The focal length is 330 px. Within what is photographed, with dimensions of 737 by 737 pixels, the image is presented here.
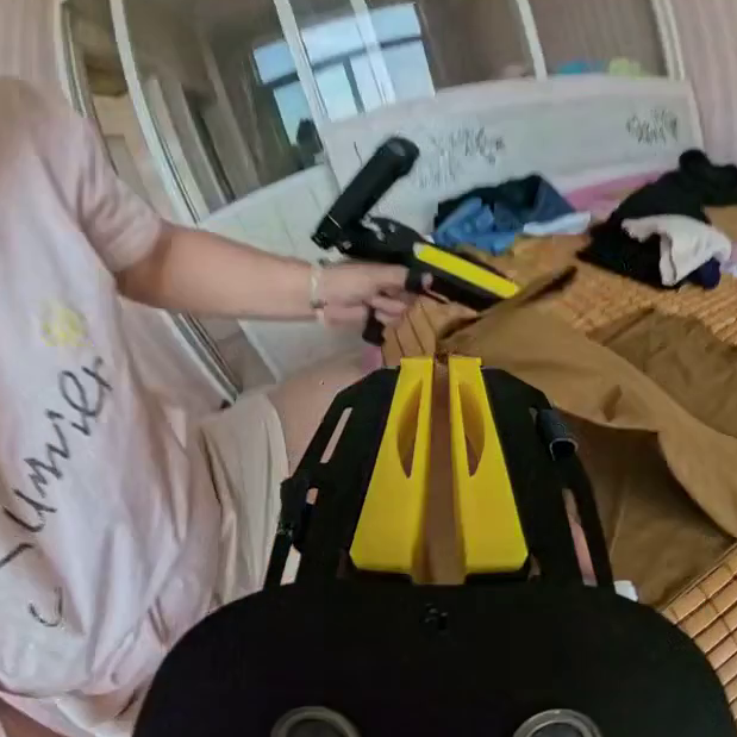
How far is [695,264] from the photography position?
1.462 ft

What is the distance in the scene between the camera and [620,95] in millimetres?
847

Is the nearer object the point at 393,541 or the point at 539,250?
the point at 393,541

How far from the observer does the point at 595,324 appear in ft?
1.67

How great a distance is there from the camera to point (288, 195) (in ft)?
4.09

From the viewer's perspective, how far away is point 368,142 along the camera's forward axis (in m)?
1.04

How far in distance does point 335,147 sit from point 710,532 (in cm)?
138.2

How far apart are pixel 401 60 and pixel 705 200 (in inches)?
51.92

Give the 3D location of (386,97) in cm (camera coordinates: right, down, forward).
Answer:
(1.8, -104.5, 104.6)

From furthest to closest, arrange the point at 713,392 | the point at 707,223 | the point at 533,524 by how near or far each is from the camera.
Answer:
the point at 707,223 > the point at 713,392 > the point at 533,524

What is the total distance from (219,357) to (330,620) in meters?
1.81

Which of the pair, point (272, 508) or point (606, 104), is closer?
point (272, 508)

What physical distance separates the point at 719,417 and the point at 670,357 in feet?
0.45

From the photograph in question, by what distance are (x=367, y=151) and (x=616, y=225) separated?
87.0 centimetres

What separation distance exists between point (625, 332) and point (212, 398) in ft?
5.54

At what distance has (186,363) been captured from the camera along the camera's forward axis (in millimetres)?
1479

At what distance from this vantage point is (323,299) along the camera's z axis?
0.36 meters

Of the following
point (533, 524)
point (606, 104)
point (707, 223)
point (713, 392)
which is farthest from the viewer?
point (606, 104)

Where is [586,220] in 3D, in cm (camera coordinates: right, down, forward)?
(62.1, -43.8, 77.6)

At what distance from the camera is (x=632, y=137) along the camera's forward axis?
93.2 centimetres

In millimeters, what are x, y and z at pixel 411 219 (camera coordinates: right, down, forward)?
(145, -556, 1171)

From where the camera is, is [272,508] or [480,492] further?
[272,508]

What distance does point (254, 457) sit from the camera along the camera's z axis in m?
0.43
